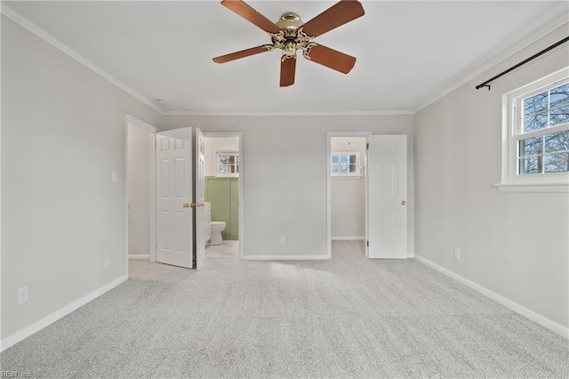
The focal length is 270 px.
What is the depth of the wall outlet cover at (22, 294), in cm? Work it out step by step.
Opposite edges: (22, 287), (22, 303)
Physical size ≈ 12.6 cm
Apparent size = 303 - 287 = 16 px
Distance from the camera = focal length * physical size / apparent size = 270 * 12.6 / 16 = 212.6 cm
